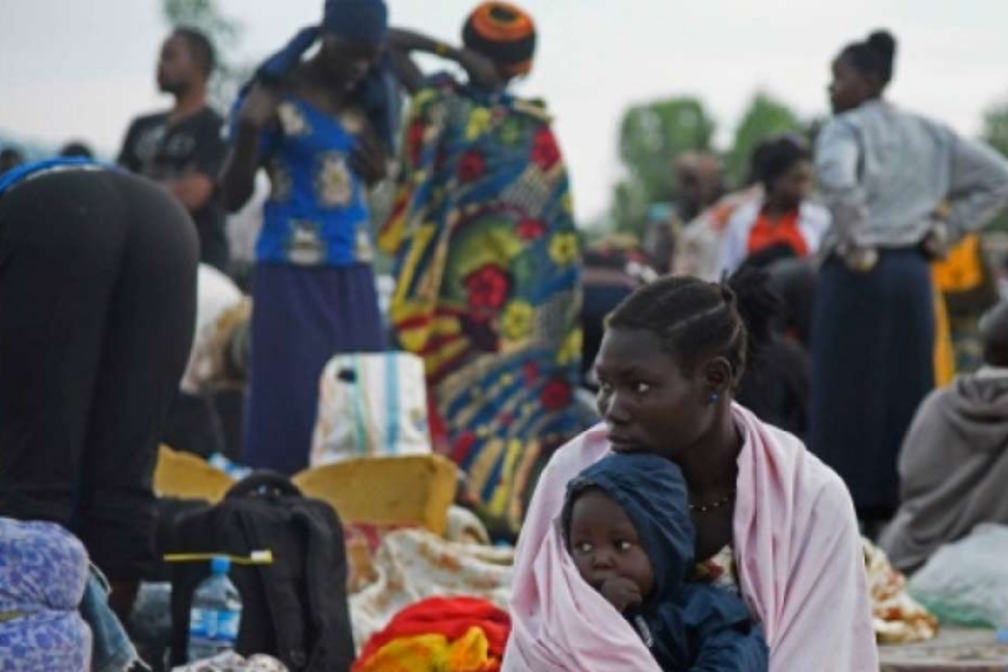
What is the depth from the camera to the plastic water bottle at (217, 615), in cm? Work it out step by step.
Opposite edges: (221, 556), (209, 658)
True size parallel to the image plane ≈ 31.1 cm
Size in pixels = √((221 - 209)² + (658 - 556)²) = 103 px
Focal length ≈ 2480 px
Depth = focal length × true size / size in pixels = 2480 × 31.1 / 103 = 748.8 cm
